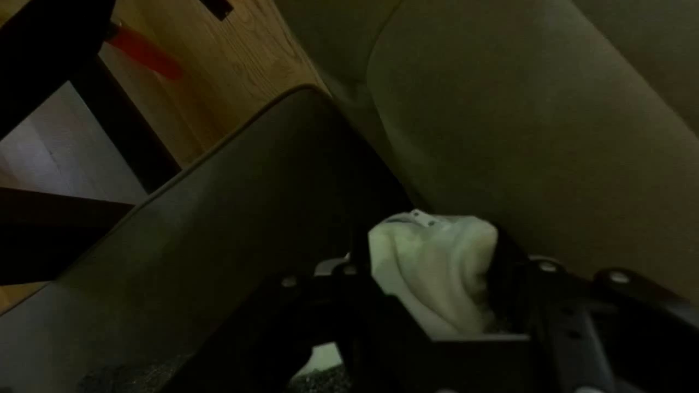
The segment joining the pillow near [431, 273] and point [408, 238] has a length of two centimetres.
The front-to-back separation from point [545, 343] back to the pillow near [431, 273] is seven centimetres.
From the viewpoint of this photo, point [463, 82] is seventeen centimetres away.
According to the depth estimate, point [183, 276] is forty-five centimetres from the camera.
